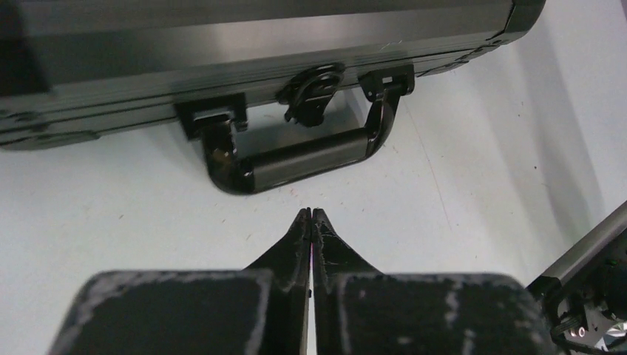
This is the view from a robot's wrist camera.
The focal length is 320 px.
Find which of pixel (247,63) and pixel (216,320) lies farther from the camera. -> Pixel (247,63).
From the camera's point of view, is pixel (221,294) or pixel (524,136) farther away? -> Pixel (524,136).
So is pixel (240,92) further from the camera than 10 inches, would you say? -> No.
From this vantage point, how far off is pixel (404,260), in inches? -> 10.4 inches.
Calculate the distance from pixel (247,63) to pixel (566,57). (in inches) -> 17.1 inches.
